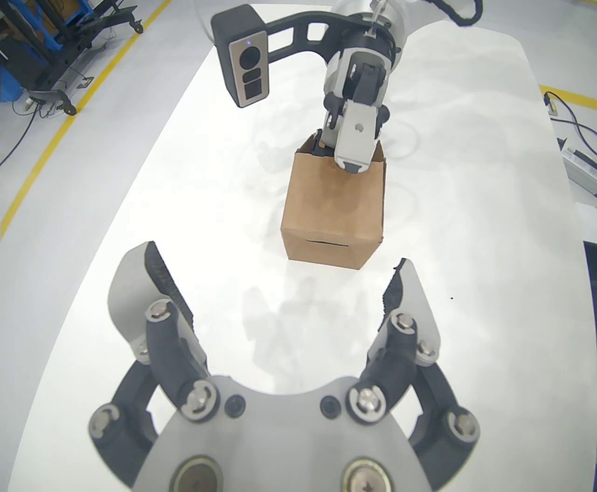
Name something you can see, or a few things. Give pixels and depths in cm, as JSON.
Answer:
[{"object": "carton", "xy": [333, 209], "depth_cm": 18.3}]

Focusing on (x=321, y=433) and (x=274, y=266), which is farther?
(x=274, y=266)

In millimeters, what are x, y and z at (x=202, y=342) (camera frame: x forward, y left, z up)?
(230, 87, -97)

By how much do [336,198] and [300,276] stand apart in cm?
9.9

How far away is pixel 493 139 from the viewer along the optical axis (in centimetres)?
29.8

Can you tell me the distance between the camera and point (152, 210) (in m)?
0.30

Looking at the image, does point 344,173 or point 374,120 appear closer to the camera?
point 374,120

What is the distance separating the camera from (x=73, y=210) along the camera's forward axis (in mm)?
1117

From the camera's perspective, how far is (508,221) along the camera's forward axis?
0.25m

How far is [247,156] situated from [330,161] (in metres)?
0.16

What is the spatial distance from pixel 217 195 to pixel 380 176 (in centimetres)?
20.2

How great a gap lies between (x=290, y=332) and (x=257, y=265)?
82mm

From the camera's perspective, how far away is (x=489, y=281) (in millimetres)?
232

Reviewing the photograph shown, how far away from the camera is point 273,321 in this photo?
23.3cm

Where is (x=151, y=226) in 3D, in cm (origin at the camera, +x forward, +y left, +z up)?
(28.7, 17.5, 3.0)

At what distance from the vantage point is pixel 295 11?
43.9 cm

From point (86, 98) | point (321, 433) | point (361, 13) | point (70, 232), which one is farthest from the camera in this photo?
point (86, 98)

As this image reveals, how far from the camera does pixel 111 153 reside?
1.23 m
